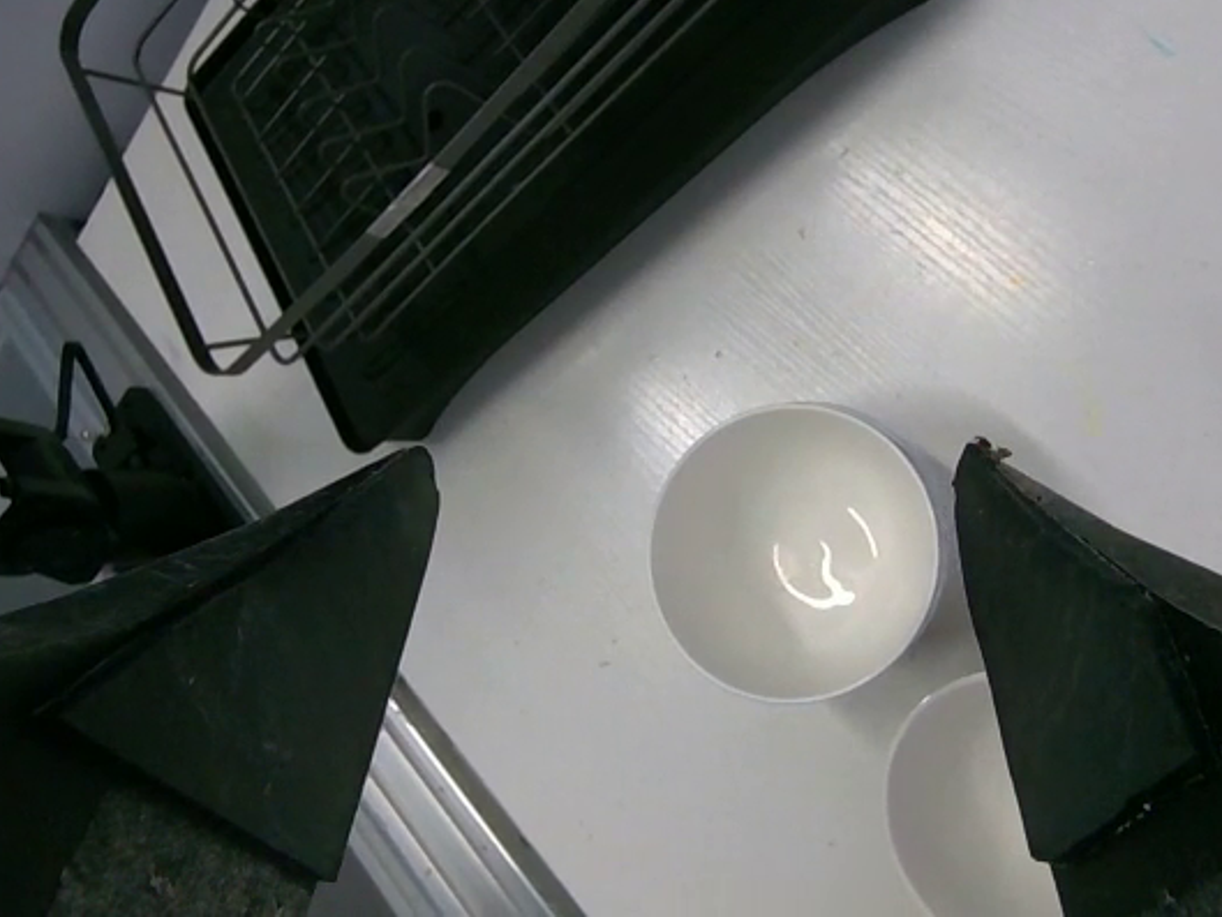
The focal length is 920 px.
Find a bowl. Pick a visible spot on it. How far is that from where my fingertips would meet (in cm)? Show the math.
Where the fingertips would meet: at (689, 471), depth: about 14.9 cm
Bowl: at (793, 525), depth: about 44.0 cm
Ahead = object depth - fingertip depth = 44.0 - 14.9 = 29.1 cm
Right of the fingertips: about 4.0 cm
Down from the fingertips: about 6.2 cm
Straight-line distance = sqrt(ahead^2 + right^2 + down^2) = sqrt(29.1^2 + 4.0^2 + 6.2^2) = 30.0 cm
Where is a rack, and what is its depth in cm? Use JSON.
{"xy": [398, 75], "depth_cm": 51.8}
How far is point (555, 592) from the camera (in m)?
0.509
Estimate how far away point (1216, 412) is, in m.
0.382
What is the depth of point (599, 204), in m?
0.467
